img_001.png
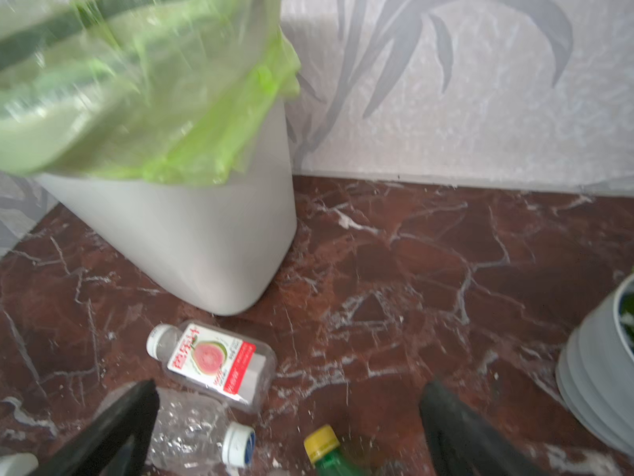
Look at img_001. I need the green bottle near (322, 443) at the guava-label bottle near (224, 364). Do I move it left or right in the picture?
Left.
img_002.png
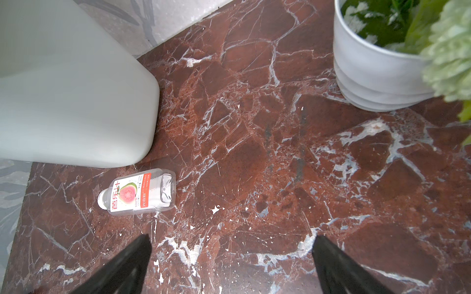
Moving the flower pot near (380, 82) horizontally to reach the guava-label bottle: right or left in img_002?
Left.
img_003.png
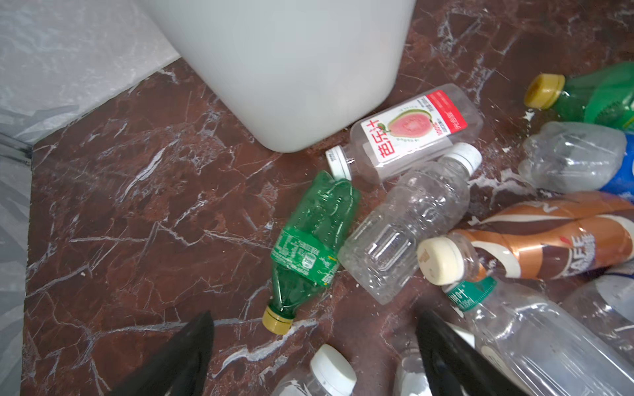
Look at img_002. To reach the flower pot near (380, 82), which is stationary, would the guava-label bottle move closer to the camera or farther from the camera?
Closer.
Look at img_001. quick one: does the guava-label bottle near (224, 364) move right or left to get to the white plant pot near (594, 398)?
Right.
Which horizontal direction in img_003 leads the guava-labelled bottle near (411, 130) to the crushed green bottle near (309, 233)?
Left.
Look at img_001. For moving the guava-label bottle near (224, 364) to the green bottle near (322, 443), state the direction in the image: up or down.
Down.
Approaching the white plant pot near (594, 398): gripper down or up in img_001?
Down.
